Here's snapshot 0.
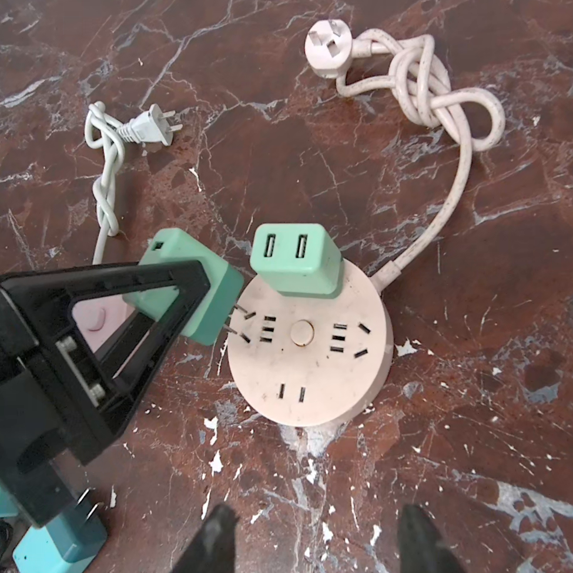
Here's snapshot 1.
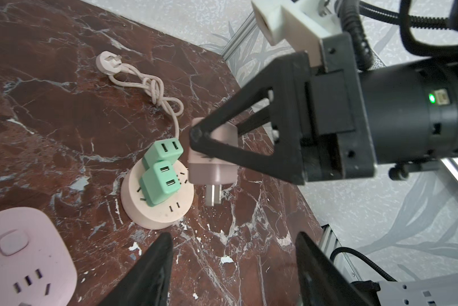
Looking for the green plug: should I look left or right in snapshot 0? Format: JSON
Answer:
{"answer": "left"}
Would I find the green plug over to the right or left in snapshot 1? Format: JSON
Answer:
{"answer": "left"}
